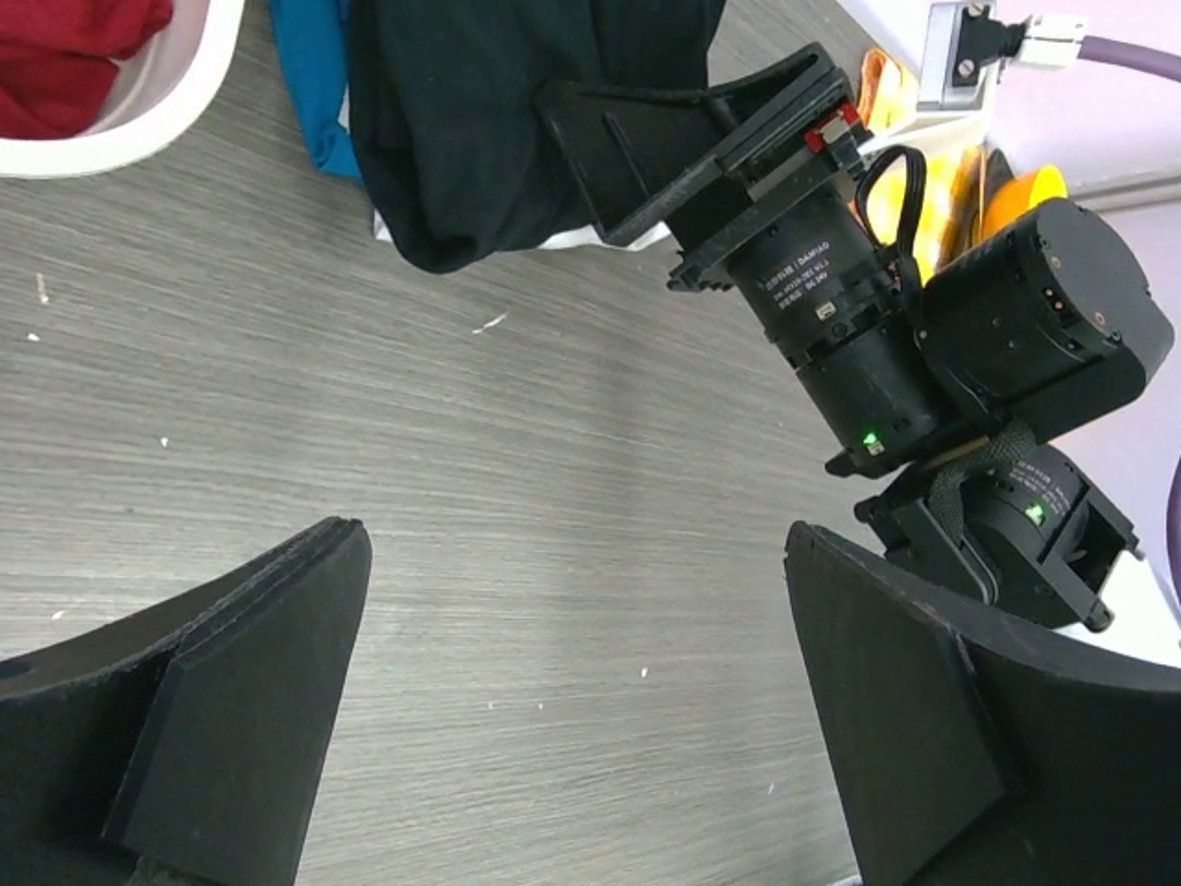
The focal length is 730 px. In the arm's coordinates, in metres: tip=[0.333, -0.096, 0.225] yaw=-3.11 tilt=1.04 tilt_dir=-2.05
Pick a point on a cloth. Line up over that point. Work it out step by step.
Cloth: pixel (465, 174)
Where the gripper would land: (270, 481)
Error right in the picture: about 0.056 m
Error up in the picture: about 0.124 m
Picture right, in the arm's axes = (cos(yaw), sin(yaw)) = (cos(-3.11), sin(-3.11)) = (-1.000, -0.032)
Picture up, in the arm's axes = (-sin(yaw), cos(yaw)) = (0.032, -1.000)
Move = error right * picture right + error up * picture up = 0.056 * (-1.000, -0.032) + 0.124 * (0.032, -1.000) = (-0.052, -0.126) m
Target = tip + move = (0.333, -0.096) + (-0.052, -0.126) = (0.281, -0.222) m
Distance to move = sqrt((-0.052)^2 + (-0.126)^2) = 0.136 m
Lined up before moving (within 0.02 m)? 0.136 >= 0.02, so no
